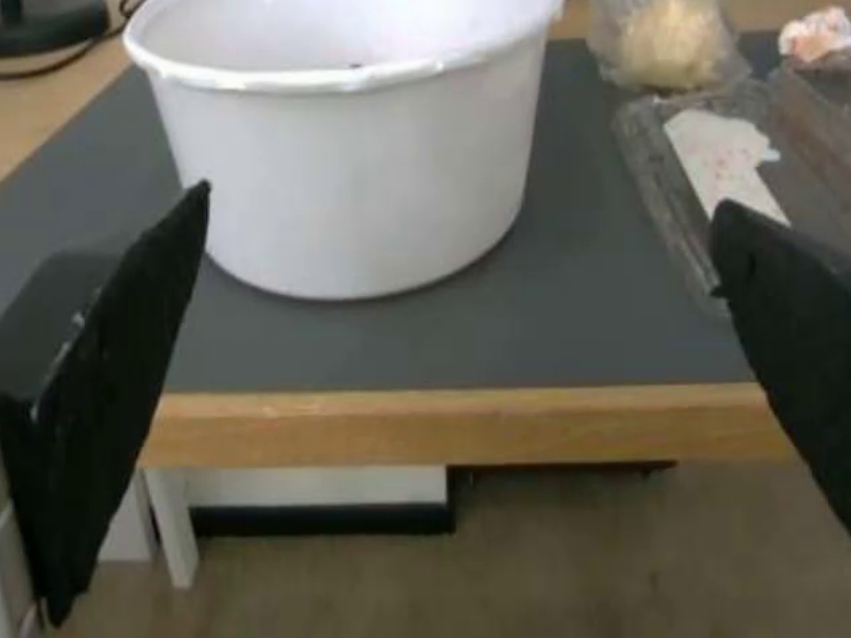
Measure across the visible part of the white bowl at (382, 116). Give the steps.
Real size ~ 17.6 cm
Endpoints: (174, 158), (538, 85)
Size in pixels = sqrt((538 - 174)**2 + (158 - 85)**2) = 371 px
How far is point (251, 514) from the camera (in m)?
1.222
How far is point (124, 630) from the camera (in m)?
1.087
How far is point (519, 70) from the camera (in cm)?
29.3
